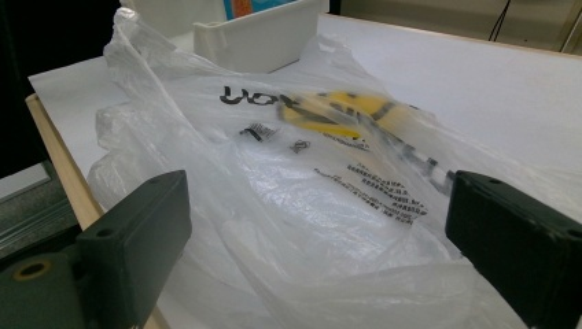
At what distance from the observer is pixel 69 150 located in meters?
0.30

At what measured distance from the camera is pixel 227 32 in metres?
0.32

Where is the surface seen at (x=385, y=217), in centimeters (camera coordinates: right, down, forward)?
(6.2, 3.5, 19.6)

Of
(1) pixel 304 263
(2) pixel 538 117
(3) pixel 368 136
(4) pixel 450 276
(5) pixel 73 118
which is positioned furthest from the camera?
(5) pixel 73 118

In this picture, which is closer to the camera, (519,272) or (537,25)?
(519,272)

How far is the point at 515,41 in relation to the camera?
1263mm

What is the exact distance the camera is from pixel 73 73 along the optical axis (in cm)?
46.0

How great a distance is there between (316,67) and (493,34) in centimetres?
132.1

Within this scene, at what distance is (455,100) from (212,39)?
26.3 centimetres

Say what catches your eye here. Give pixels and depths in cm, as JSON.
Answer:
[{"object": "tray", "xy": [260, 33], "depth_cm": 35.1}, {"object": "bag", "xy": [295, 206], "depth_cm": 21.0}]

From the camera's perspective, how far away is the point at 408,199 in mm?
204

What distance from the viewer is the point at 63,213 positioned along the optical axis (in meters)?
1.23

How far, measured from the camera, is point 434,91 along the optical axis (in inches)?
12.91

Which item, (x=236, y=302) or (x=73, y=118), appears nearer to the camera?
(x=236, y=302)

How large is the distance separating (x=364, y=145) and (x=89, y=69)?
1.515 feet

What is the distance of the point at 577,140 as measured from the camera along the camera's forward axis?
0.803 ft

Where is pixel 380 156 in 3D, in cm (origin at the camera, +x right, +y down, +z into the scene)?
(6.9, -0.5, 22.6)
